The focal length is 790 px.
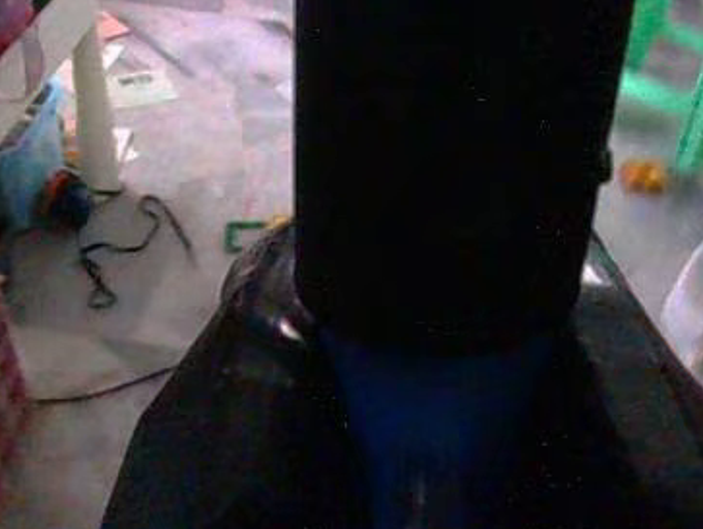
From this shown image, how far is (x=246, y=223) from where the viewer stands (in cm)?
125.8

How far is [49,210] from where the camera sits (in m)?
1.194

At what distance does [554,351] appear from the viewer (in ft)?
0.219

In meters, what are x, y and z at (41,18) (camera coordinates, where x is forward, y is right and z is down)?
(0.921, -0.374, -0.296)

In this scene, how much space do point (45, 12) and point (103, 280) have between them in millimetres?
391

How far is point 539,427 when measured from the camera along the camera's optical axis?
0.224ft

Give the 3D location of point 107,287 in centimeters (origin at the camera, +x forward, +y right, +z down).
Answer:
(113.2, -35.2, 3.2)

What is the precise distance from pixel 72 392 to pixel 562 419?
101.9 centimetres

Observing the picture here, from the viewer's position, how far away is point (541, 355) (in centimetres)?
6.6

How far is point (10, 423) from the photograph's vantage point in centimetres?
88.6

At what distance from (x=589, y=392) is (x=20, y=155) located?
3.884 ft

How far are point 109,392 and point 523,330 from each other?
3.314 ft

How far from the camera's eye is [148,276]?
1.159 meters

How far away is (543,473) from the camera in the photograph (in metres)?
0.068

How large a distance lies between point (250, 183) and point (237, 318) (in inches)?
50.47

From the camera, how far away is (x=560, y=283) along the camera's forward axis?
2.51 inches

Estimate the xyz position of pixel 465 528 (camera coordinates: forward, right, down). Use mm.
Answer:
(74, 10, 24)
